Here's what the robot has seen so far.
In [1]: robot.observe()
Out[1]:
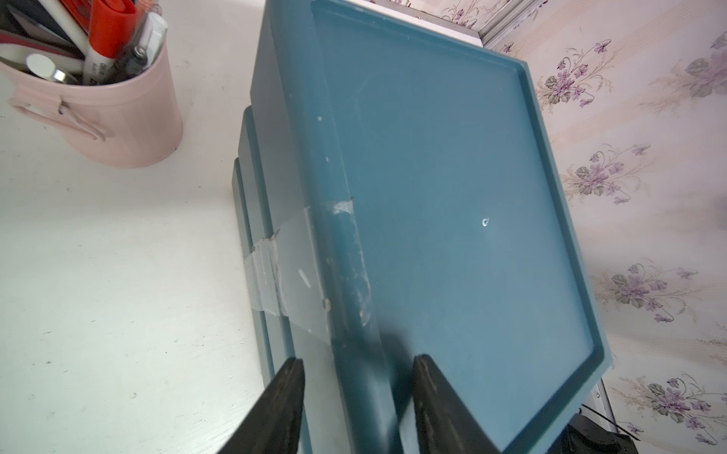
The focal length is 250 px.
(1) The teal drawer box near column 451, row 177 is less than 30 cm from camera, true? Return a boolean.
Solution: true
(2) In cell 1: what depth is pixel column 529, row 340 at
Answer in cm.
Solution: about 14.1 cm
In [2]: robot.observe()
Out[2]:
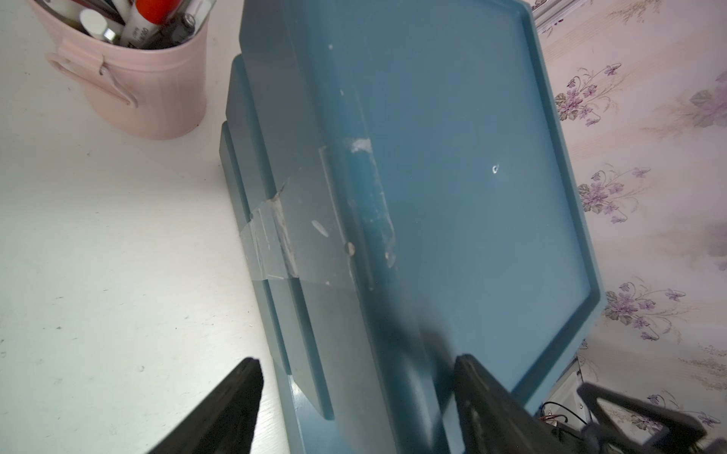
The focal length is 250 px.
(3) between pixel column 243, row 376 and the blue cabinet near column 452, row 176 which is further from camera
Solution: the blue cabinet near column 452, row 176
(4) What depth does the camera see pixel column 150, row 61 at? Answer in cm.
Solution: about 15.8 cm
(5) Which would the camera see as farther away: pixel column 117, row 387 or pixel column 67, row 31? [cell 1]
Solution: pixel column 117, row 387
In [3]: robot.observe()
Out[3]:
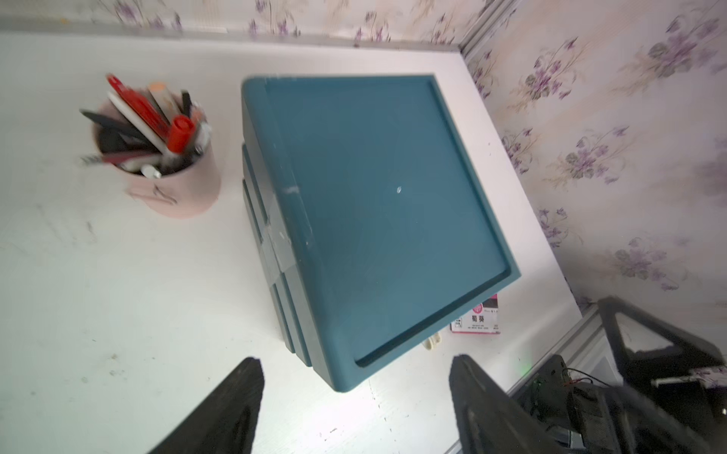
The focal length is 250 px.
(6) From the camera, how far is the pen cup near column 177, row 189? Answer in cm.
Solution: about 26.5 cm
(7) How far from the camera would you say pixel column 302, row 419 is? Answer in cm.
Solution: about 32.6 cm
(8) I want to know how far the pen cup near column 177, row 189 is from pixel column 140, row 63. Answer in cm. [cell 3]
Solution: about 25.0 cm
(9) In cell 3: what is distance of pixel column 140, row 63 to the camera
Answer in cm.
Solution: about 37.1 cm
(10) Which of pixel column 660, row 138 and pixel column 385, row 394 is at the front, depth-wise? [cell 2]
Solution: pixel column 385, row 394
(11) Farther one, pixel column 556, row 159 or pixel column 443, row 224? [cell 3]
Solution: pixel column 556, row 159
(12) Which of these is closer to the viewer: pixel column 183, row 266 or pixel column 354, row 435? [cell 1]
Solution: pixel column 354, row 435
